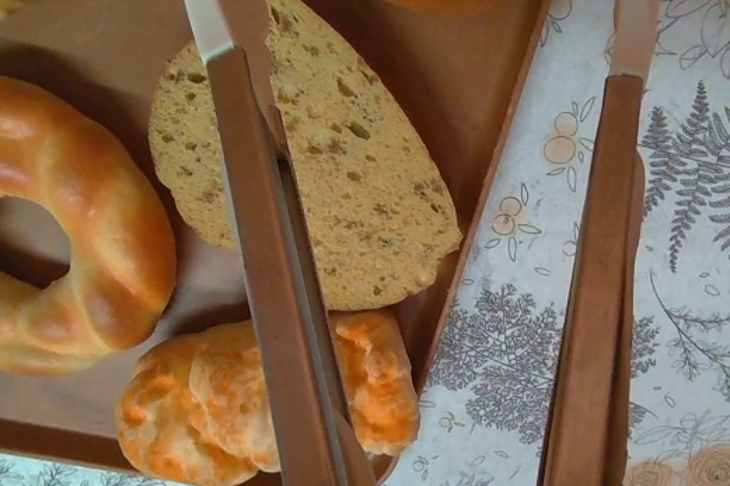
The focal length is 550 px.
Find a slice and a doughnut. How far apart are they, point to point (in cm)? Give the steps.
Slice: pixel (346, 186), depth ≈ 18.8 cm
Doughnut: pixel (80, 243), depth ≈ 18.6 cm
Offset across the image ≈ 9.4 cm
Depth offset = 18.8 - 18.6 = 0.2 cm
Straight-line distance = √(offset across the image² + depth offset²) = √(9.4² + 0.2²) = 9.4 cm
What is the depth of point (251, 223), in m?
0.077
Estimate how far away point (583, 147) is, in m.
0.217
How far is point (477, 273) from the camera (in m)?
0.235
